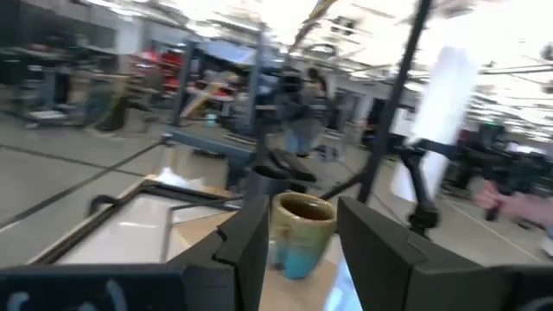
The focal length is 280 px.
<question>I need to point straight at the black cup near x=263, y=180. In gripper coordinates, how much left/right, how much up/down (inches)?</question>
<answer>The gripper should go 1.5 inches left and 5.4 inches down.</answer>
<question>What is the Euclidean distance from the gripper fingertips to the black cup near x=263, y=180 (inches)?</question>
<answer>14.1 inches away.</answer>
